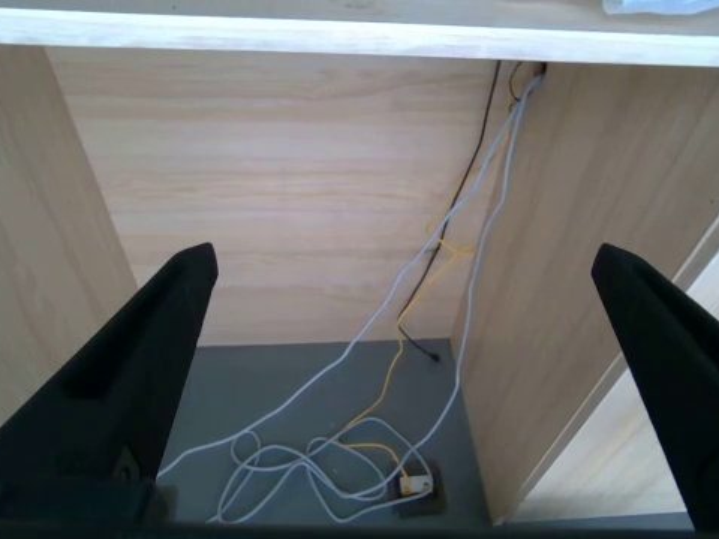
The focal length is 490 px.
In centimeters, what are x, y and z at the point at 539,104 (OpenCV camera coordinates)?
(28.1, -25.5, 78.6)

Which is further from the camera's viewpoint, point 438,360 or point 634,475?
point 438,360

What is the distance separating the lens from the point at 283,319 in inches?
47.99

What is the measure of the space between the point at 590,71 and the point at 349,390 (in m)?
0.833

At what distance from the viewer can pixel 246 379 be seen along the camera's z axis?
1.214 meters

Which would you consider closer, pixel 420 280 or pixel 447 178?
pixel 447 178

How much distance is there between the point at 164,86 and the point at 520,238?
63.0 cm

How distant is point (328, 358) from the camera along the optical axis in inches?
49.27

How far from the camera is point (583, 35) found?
272 millimetres

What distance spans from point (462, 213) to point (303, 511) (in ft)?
2.256

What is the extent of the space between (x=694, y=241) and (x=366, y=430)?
2.704ft

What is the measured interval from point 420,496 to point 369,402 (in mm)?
235

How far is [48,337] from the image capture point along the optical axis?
752mm

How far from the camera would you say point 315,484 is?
3.480 feet

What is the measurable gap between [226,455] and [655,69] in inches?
40.48

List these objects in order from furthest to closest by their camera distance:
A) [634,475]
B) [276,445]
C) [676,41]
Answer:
[276,445] → [634,475] → [676,41]

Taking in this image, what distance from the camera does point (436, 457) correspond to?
110.2cm

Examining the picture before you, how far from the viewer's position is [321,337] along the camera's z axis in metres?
1.276

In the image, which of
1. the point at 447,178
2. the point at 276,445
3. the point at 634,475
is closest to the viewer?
the point at 634,475

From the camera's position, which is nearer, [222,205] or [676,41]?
[676,41]

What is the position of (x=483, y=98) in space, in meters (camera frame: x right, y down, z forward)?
(0.206, -0.284, 0.846)

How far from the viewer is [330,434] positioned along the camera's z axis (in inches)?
44.39

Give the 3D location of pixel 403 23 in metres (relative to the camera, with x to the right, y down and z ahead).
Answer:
(0.023, -0.127, 0.266)
